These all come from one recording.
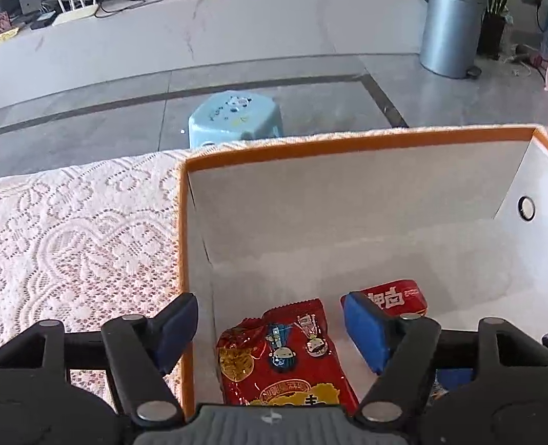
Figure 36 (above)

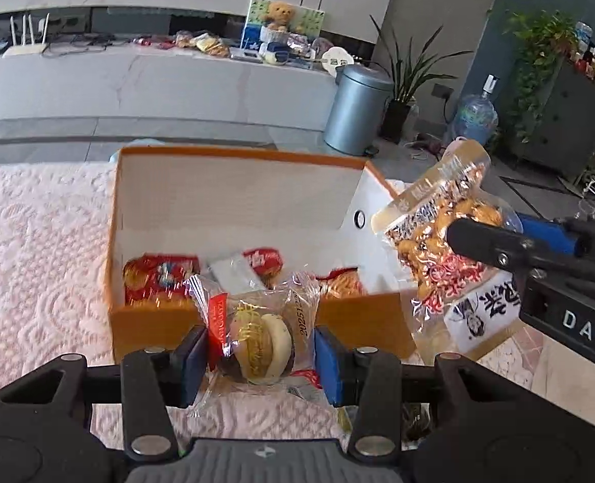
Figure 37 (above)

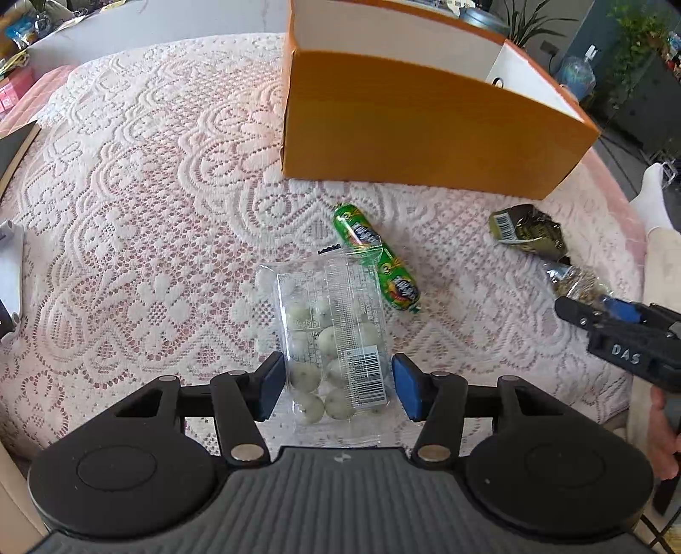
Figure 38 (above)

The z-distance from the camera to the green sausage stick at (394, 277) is 20 centimeters.
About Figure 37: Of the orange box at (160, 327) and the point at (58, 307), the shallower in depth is the orange box at (160, 327).
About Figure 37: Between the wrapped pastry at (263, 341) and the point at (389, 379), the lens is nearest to the point at (389, 379).
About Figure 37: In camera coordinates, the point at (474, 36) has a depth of 205 centimeters.
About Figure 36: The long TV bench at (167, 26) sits 133 centimeters from the camera.
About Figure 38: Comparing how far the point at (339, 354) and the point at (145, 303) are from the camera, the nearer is the point at (339, 354).
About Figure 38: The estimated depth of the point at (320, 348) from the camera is 15 centimeters.
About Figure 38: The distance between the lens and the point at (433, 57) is 33 centimeters.
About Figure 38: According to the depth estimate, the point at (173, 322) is 19 centimeters from the camera.
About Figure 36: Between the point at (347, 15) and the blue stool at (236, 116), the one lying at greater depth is the point at (347, 15).
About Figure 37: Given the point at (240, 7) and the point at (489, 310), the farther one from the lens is the point at (240, 7).
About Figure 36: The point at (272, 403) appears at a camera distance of 22 centimeters.
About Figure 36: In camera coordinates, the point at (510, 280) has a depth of 30 centimeters.
